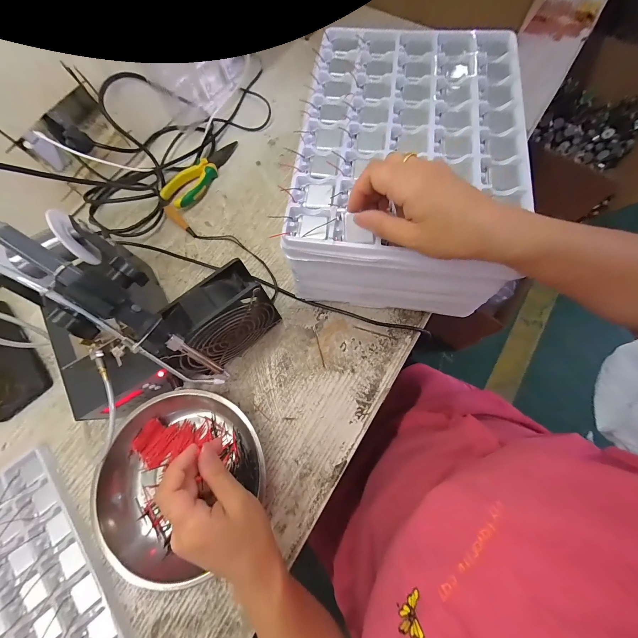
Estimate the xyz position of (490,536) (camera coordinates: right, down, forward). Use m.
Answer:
(0.140, 0.178, 0.227)

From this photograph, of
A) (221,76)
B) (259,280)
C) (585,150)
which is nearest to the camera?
(259,280)

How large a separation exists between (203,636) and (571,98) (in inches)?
48.13

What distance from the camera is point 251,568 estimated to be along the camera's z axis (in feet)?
0.738

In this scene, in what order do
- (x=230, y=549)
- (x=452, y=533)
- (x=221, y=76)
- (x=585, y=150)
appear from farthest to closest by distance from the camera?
1. (x=585, y=150)
2. (x=221, y=76)
3. (x=452, y=533)
4. (x=230, y=549)

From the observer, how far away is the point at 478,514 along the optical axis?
24.7cm

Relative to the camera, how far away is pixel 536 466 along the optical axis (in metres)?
0.246

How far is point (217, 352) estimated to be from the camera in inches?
12.56

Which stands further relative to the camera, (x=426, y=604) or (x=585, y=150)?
(x=585, y=150)

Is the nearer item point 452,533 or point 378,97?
point 452,533

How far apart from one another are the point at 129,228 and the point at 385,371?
0.437 meters

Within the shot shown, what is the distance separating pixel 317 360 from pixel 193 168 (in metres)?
0.361

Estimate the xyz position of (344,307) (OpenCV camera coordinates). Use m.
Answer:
(0.035, -0.015, 0.384)

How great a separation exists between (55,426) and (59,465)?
49 millimetres

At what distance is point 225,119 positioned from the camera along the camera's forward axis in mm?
484

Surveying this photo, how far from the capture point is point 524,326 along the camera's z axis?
3.207 ft

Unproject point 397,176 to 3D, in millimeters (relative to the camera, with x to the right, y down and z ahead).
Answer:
(59, -108, 210)

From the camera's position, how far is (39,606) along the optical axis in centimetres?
29.2

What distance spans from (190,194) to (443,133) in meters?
0.359

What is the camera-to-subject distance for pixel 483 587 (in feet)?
0.691

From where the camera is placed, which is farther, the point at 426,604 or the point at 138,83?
the point at 138,83

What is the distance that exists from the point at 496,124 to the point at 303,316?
1.012 feet

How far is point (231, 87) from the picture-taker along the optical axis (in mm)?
496
